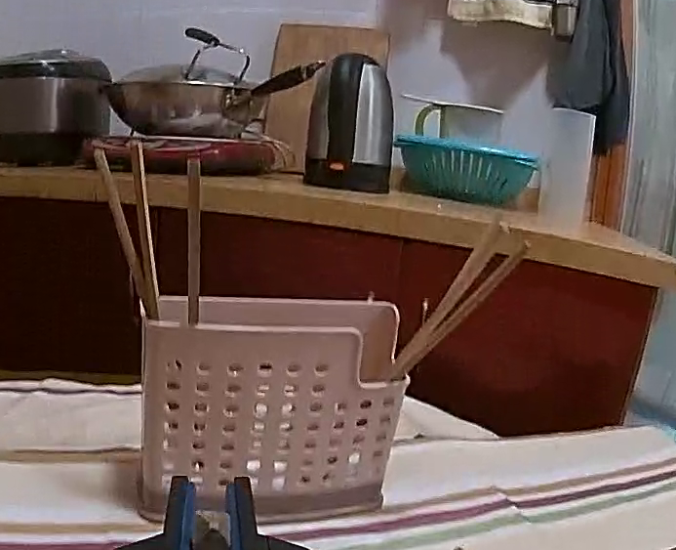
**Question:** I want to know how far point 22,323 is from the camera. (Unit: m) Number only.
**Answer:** 0.951

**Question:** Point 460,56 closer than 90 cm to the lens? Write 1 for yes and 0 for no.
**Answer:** 0

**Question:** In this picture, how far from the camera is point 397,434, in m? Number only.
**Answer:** 0.597

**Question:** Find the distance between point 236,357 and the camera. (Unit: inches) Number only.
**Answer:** 14.3

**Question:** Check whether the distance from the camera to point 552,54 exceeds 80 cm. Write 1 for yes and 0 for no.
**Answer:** 1

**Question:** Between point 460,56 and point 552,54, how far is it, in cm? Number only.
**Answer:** 21.5

